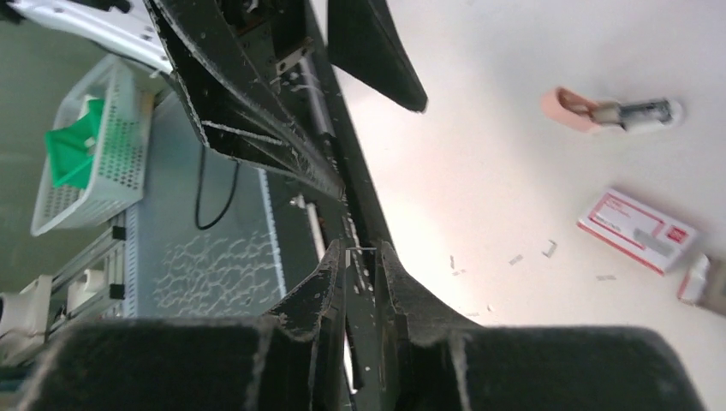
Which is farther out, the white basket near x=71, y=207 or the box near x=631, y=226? The white basket
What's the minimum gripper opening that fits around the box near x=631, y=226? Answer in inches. 1.6 in
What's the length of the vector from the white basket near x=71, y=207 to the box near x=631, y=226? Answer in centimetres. 81.5 cm
